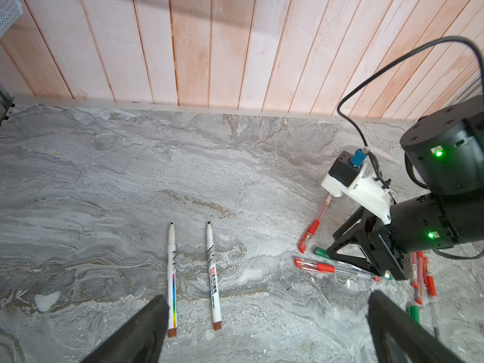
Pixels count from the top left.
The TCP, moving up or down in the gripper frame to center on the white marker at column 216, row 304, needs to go 6 inches down.
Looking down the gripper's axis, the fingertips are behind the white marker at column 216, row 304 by 4 inches.
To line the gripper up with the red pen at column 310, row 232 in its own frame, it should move 3 inches right and 5 inches down.
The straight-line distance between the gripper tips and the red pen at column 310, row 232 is 10 inches.
